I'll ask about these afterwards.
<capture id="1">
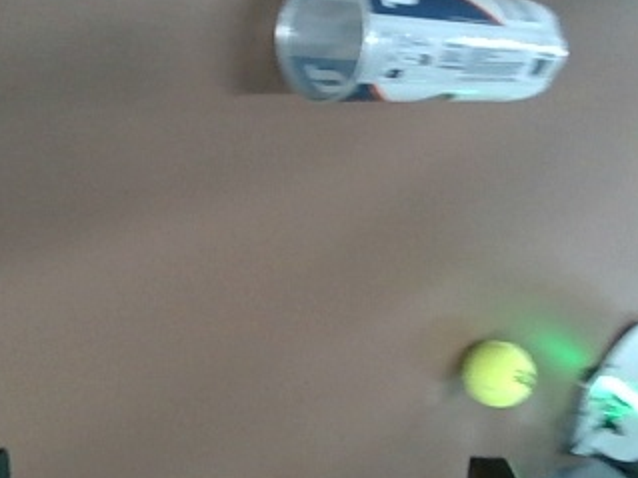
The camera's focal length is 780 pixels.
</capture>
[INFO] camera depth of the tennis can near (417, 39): 0.449 m.
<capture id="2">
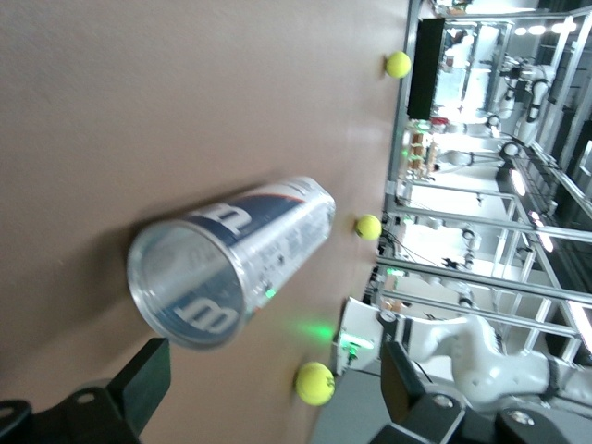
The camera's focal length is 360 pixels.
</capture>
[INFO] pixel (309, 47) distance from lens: 0.427 m.
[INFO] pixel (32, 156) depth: 0.146 m.
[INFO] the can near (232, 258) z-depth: 0.194 m.
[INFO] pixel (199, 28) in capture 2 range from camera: 0.232 m.
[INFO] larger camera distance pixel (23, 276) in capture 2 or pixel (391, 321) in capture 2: Pixel (391, 321) in capture 2.
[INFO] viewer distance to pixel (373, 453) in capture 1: 0.777 m.
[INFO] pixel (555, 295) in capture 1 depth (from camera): 0.892 m.
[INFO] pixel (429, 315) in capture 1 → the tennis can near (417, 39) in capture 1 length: 0.340 m.
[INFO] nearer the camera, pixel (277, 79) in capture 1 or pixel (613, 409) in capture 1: Pixel (277, 79) in capture 1.
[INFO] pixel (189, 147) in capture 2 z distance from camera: 0.242 m.
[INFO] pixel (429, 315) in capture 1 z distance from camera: 0.729 m.
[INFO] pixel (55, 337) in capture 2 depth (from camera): 0.168 m.
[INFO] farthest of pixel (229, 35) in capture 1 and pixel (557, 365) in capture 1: Pixel (557, 365) in capture 1.
